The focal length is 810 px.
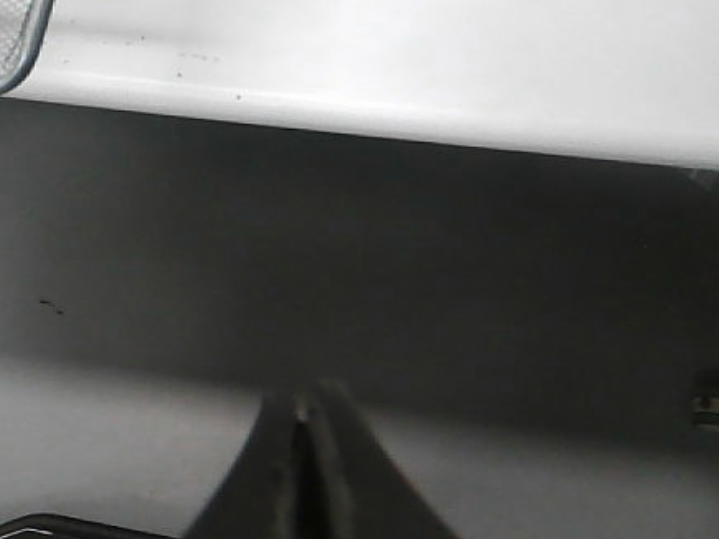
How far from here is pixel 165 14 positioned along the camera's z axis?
0.398 meters

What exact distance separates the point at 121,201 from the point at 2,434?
0.362m

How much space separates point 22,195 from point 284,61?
929mm

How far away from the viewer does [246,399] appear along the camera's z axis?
1.104 meters

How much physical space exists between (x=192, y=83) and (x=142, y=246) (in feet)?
2.666

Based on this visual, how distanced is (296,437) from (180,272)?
108.5cm

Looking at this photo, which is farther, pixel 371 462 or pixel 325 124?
pixel 325 124

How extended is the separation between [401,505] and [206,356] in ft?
3.491

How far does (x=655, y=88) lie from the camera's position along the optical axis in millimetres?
382

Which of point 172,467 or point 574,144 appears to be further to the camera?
point 172,467

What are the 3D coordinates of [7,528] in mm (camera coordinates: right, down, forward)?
(-437, 321, 1003)

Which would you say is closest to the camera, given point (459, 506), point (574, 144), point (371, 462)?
point (371, 462)

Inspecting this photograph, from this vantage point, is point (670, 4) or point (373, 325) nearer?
point (670, 4)

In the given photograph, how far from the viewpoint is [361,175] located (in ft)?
3.880

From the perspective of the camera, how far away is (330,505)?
0.276 ft

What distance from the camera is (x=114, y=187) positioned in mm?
1188

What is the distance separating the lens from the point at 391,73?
0.387m

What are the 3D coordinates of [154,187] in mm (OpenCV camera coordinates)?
(-305, -122, 1186)

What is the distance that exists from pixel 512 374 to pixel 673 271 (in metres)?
0.260

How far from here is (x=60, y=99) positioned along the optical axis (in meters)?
0.394

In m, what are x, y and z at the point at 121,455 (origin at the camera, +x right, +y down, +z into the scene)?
(-0.320, 0.250, 1.087)

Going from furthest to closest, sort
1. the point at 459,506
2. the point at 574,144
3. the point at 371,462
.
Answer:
the point at 459,506
the point at 574,144
the point at 371,462

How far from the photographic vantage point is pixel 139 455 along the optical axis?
1.087 meters
